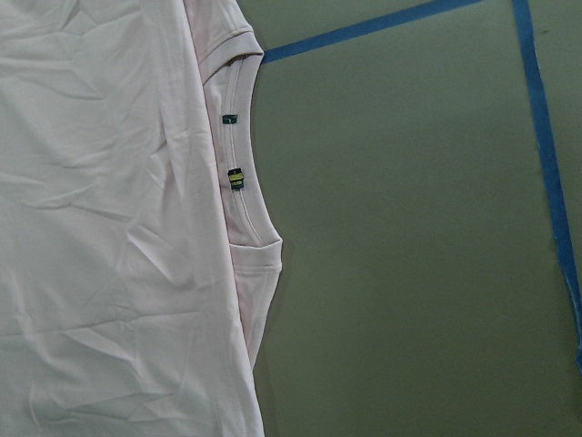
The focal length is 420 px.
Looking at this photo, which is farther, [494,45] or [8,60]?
[8,60]

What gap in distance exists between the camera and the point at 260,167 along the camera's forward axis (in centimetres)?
34.2

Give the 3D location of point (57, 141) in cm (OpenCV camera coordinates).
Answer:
(-22.5, -7.2, 40.2)

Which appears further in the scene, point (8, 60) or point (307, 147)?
point (8, 60)

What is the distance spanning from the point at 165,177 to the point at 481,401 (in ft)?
0.983

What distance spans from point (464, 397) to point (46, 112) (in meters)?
0.439

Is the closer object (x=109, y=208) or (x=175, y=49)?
(x=175, y=49)

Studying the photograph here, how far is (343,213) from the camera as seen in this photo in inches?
12.65

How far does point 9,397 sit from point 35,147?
249 millimetres

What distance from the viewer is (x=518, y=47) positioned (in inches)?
11.30

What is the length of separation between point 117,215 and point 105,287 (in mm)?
67

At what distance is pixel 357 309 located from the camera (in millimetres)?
317

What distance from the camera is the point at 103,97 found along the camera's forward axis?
38.7 cm

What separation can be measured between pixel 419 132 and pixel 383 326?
145 mm

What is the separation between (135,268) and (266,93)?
0.628ft

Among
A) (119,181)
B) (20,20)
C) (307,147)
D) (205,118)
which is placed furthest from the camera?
(20,20)

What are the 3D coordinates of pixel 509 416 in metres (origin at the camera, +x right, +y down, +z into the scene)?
(0.148, 0.136, 0.285)

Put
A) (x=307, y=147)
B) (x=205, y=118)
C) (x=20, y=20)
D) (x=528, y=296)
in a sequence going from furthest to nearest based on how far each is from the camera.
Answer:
(x=20, y=20) > (x=205, y=118) > (x=307, y=147) > (x=528, y=296)

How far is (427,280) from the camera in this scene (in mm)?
302

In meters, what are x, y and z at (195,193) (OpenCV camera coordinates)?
(-0.081, -0.020, 0.355)

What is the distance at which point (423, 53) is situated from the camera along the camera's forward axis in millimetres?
306

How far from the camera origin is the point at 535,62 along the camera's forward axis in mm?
284

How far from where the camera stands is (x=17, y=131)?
41.6 cm
